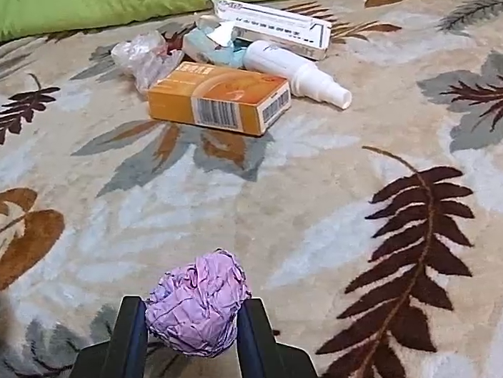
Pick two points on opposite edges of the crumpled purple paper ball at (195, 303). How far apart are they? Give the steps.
True span ≈ 2.8 cm
Edge pixels: (178, 267), (220, 354)
Apparent span = √((220 - 178)² + (354 - 267)²) = 97 px
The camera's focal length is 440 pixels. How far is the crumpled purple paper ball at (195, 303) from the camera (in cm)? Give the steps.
Distance from the camera = focal length × true span / apparent span = 440 × 2.8 / 97 = 12.7 cm
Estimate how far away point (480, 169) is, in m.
0.215
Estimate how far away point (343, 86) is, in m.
0.317
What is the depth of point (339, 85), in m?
0.299
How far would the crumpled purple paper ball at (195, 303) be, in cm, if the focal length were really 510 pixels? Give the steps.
Distance from the camera = focal length × true span / apparent span = 510 × 2.8 / 97 = 14.7 cm
